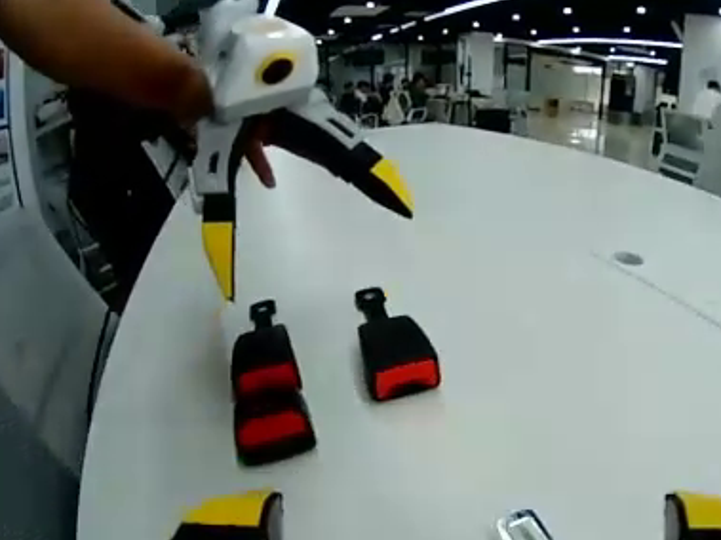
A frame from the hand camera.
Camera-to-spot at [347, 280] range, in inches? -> Relative to the camera, the spot at [347, 280] sits at a depth of 17.1 in.
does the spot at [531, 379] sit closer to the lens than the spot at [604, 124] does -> yes
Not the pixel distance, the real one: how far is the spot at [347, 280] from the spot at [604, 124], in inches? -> The estimated distance from the spot at [604, 124] to the spot at [347, 280] is 241.7 in.
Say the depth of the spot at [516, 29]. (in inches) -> Measured from the camera, the spot at [516, 29] is 221.0 in away.
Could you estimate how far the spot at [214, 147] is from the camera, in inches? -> Along the camera's viewing axis, the spot at [214, 147] is 10.3 in out.
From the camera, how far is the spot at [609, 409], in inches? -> Measured from the camera, the spot at [609, 409] is 8.7 in away.
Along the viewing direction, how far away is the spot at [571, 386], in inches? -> The distance between the lens and the spot at [571, 386] is 9.7 in.
